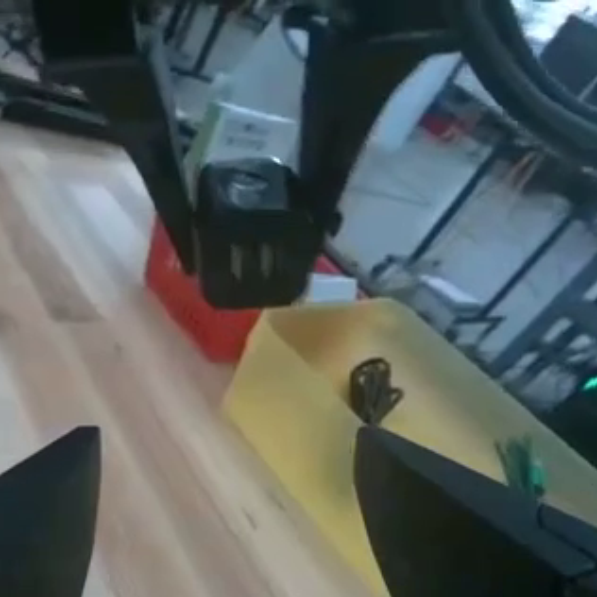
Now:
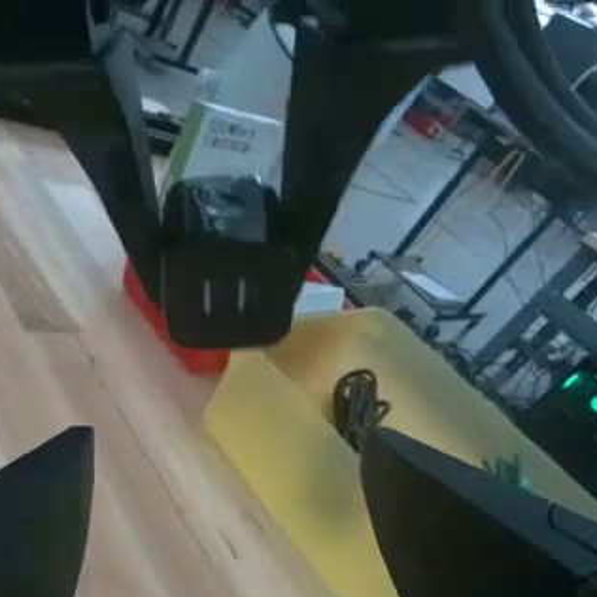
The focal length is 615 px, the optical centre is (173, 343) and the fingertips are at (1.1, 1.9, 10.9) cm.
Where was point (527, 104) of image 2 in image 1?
[509, 85]
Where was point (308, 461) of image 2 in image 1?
[327, 443]
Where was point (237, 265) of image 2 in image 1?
[261, 230]
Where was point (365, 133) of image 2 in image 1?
[362, 116]
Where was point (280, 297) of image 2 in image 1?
[301, 259]
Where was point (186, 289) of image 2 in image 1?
[217, 254]
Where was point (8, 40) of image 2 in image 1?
[65, 37]
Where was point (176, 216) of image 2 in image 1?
[205, 194]
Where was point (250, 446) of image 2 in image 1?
[269, 428]
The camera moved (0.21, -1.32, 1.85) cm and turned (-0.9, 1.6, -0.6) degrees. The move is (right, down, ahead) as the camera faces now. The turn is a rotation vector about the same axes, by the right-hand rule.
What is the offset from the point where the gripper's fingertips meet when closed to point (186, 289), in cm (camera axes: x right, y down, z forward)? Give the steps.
Match in image 1: (217, 254)
Lens distortion: small
Corrected for the turn = (217, 254) rotated by (0.9, -1.6, 0.6) degrees = (201, 245)
Parallax in y = 245 − 289 = -44 px
Pixels from centre = 245 − 343 = -98 px
Depth = (focal length × move down − pixels from centre × move ahead) / parallax = (615 × (-1.32) − (-98) × 1.85) / (-44) = (-811.8 − (-181.3)) / (-44) = -630.5 / (-44) = 14.3 cm
Right of the camera = (x − centre x) × depth / focal length = (186 − 173) × 14.3 / 615 = 0.3 cm
Down from the camera = (y − centre y) × depth / focal length = (289 − 343) × 14.3 / 615 = -1.3 cm
From the fingertips = (right, down, depth) − fingertips = (0.3, -1.3, 14.3) − (1.1, 1.9, 10.9) = (-0.8, -3.2, 3.4) cm
If I closed now, would that point be between the fingertips? no
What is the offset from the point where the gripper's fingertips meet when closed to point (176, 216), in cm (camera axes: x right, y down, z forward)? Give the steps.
Match in image 1: (205, 194)
Lens distortion: small
Corrected for the turn = (205, 194) rotated by (0.9, -1.6, 0.6) degrees = (190, 184)
Parallax in y = 184 − 216 = -32 px
Pixels from centre = 184 − 343 = -159 px
Depth = (focal length × move down − pixels from centre × move ahead) / parallax = (615 × (-1.32) − (-159) × 1.85) / (-32) = (-811.8 − (-294.15)) / (-32) = -517.65 / (-32) = 16.2 cm
Right of the camera = (x − centre x) × depth / focal length = (176 − 173) × 16.2 / 615 = 0.1 cm
Down from the camera = (y − centre y) × depth / focal length = (216 − 343) × 16.2 / 615 = -3.3 cm
From the fingertips = (right, down, depth) − fingertips = (0.1, -3.3, 16.2) − (1.1, 1.9, 10.9) = (-1.0, -5.2, 5.3) cm
If I closed now, would that point be between the fingertips? no
